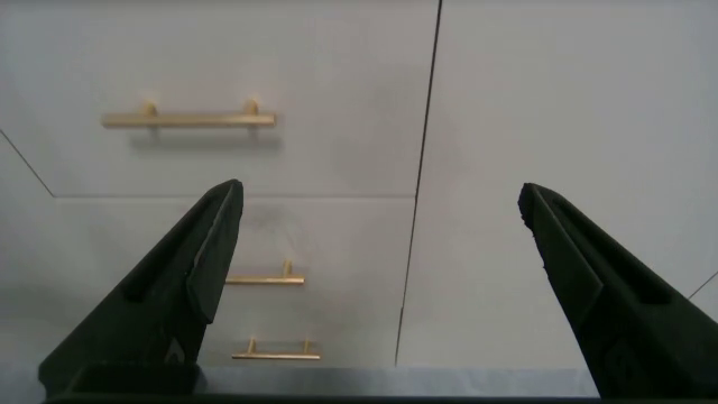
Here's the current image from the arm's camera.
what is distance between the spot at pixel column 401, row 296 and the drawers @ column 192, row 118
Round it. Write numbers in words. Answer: thirty-eight centimetres
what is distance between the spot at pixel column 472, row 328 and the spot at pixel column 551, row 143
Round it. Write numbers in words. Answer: thirty-nine centimetres
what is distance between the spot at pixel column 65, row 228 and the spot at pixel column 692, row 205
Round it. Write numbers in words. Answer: seventy-two centimetres
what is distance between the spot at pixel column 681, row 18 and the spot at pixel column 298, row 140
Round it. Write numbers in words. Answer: thirty centimetres
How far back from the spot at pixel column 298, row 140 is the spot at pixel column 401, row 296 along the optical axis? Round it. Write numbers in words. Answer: twenty centimetres
